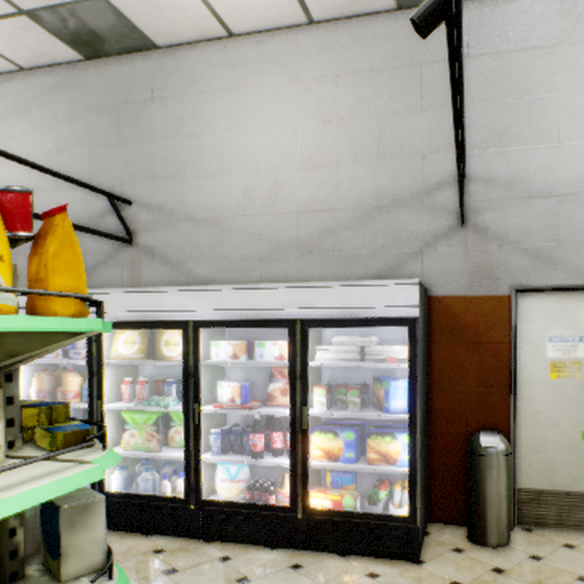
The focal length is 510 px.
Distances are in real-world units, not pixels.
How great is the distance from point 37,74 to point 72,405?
13.2 feet

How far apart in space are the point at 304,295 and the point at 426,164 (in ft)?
6.13

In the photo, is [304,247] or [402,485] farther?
[304,247]

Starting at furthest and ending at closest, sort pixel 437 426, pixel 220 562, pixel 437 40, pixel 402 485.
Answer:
pixel 437 40
pixel 437 426
pixel 402 485
pixel 220 562

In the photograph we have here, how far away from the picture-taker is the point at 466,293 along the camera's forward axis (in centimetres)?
479

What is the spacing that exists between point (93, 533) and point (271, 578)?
1875mm

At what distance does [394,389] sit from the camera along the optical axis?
4.14 meters

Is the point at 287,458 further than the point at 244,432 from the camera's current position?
No

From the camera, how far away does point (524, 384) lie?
15.1 ft

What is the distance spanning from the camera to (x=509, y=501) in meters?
4.16

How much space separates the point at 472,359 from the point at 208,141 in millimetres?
3609

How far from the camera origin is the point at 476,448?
4.24m

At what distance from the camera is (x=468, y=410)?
185 inches

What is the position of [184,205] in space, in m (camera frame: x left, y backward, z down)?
(1.14, -5.89, -0.91)

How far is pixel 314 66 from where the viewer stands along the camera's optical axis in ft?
18.1

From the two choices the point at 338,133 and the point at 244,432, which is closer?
the point at 244,432

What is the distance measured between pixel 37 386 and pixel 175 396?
144 centimetres

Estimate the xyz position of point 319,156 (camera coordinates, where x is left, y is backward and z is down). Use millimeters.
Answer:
(-306, -5411, -1353)

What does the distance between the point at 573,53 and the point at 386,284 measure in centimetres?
279

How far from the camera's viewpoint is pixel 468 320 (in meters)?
4.77

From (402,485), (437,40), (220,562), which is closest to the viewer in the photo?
(220,562)

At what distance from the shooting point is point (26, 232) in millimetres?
2416

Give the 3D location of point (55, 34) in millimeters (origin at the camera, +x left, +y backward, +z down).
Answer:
(2420, -5949, -2628)
